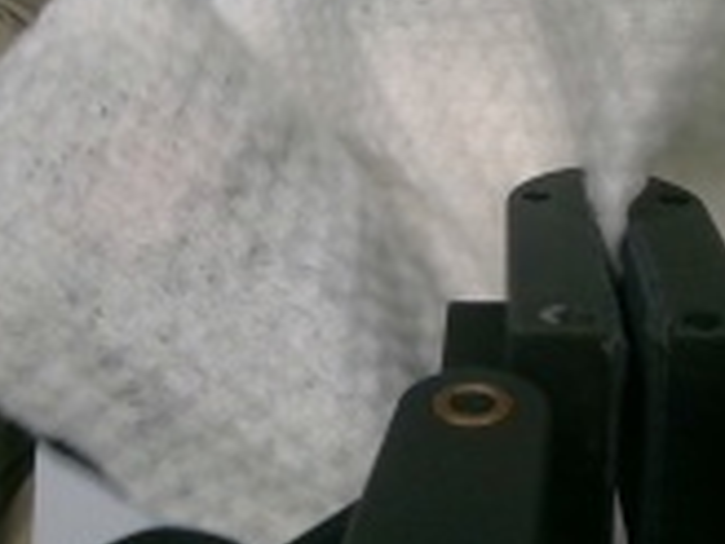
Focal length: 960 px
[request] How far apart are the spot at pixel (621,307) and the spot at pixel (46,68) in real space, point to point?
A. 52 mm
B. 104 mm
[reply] B
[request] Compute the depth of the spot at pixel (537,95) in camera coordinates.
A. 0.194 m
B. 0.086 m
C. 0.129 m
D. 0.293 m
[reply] C
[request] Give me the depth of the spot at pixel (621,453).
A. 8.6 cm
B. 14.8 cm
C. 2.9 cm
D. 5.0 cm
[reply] A
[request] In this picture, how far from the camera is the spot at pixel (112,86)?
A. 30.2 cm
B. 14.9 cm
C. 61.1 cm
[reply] B
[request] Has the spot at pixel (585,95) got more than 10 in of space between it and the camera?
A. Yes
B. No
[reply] B
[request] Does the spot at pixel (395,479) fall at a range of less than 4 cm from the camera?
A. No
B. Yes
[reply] A
